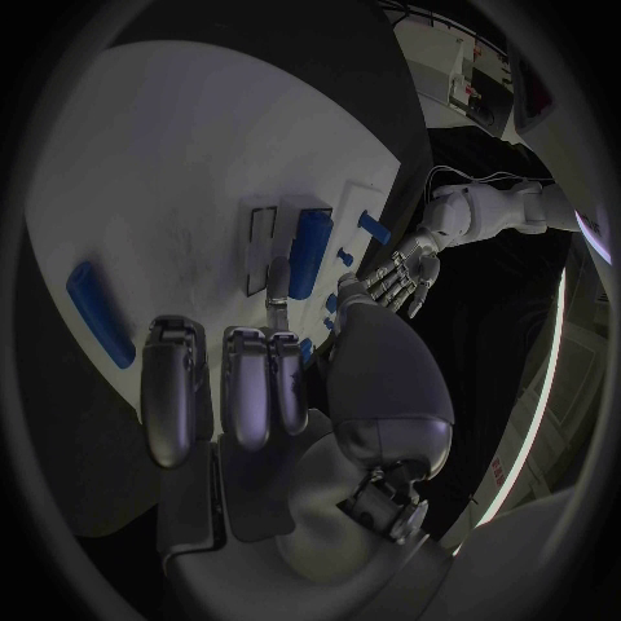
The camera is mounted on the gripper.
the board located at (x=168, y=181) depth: 67 mm
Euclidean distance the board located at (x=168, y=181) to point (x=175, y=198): 9 mm
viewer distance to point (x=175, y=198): 74 mm
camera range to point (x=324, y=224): 132 mm
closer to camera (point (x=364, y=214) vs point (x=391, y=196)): Point (x=364, y=214)
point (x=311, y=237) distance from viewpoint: 135 mm
